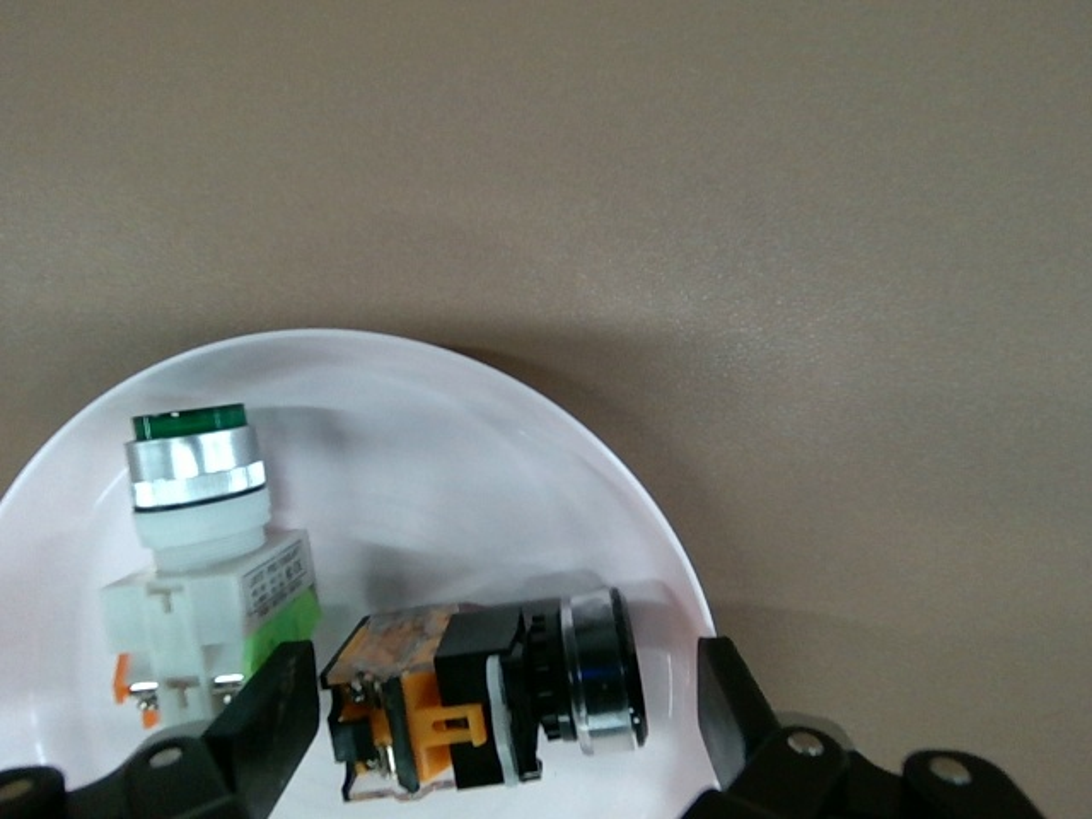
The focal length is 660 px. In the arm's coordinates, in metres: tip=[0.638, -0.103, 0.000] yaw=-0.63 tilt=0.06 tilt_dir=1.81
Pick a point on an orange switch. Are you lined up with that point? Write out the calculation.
Orange switch: pixel (485, 693)
Spot straight below the gripper: (506, 652)
Error right in the picture ≈ -0.002 m
Error up in the picture ≈ 0.002 m
Picture right, in the arm's axes = (cos(yaw), sin(yaw)) = (cos(-0.63), sin(-0.63)) = (0.808, -0.589)
Picture up, in the arm's axes = (-sin(yaw), cos(yaw)) = (0.589, 0.808)
Move = error right · picture right + error up · picture up = -0.002 · (0.808, -0.589) + 0.002 · (0.589, 0.808) = (0.000, 0.003) m
Goal = tip + move = (0.638, -0.103) + (0.000, 0.003) = (0.638, -0.100) m
Distance to move = √(0.000² + 0.003²) = 0.003 m
Lined up (within 0.02 m)? 0.003 < 0.02, so yes
